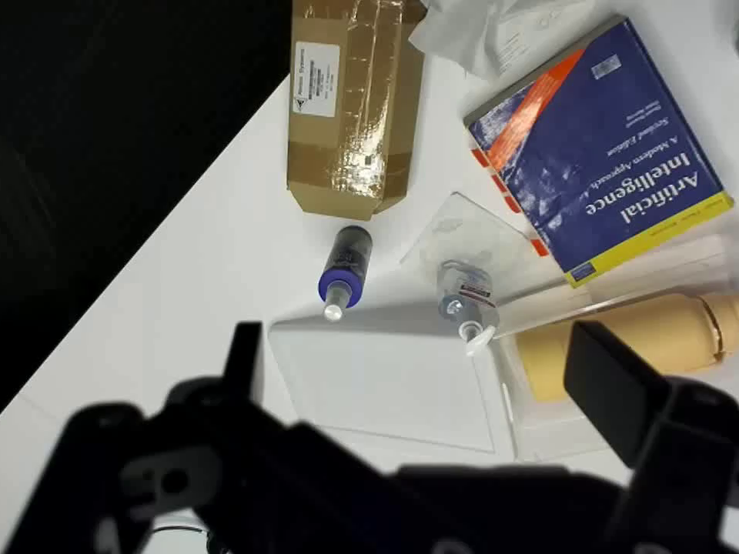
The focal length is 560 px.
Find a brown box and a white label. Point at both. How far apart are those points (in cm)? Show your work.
Brown box: pixel (355, 74), depth ≈ 61.2 cm
White label: pixel (318, 56), depth ≈ 61.7 cm
Difference in the image plane ≈ 4.5 cm
Depth difference = 61.7 - 61.2 = 0.5 cm
Total distance = √(difference in the image plane² + depth difference²) = √(4.5² + 0.5²) = 4.5 cm
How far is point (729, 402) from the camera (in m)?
0.12
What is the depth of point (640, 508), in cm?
7.6
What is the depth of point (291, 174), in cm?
69.5
